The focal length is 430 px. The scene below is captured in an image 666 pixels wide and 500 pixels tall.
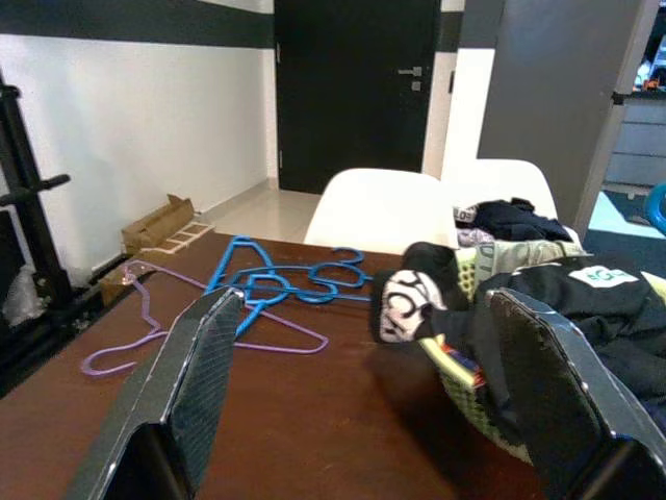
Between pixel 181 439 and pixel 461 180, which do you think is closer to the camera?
pixel 181 439

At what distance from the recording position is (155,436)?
66 millimetres

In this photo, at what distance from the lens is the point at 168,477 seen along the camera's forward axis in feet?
0.230

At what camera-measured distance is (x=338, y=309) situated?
1.731ft

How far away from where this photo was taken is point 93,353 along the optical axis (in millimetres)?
432

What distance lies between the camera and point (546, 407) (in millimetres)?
82

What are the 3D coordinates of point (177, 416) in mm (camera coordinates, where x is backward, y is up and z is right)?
(-69, -27, -26)

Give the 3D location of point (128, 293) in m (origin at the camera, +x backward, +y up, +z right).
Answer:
(-0.556, -0.059, -0.271)

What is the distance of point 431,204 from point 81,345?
648 mm

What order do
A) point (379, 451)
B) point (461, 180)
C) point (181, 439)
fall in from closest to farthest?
point (181, 439)
point (379, 451)
point (461, 180)

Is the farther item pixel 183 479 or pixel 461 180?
pixel 461 180

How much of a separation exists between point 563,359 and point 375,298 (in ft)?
1.140

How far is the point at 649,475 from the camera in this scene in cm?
6.3

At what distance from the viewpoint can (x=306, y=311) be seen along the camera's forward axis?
0.521m

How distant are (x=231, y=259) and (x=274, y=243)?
8.8 cm

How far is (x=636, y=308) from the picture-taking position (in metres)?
0.316

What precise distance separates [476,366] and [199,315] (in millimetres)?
268

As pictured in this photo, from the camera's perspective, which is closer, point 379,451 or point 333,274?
point 379,451

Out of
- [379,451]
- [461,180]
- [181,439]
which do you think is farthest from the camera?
[461,180]

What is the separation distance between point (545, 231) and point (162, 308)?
828mm

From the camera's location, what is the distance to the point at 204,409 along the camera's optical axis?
0.080m

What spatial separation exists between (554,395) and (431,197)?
806mm

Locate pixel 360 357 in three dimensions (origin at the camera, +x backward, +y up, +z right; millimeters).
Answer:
(-435, -112, 26)
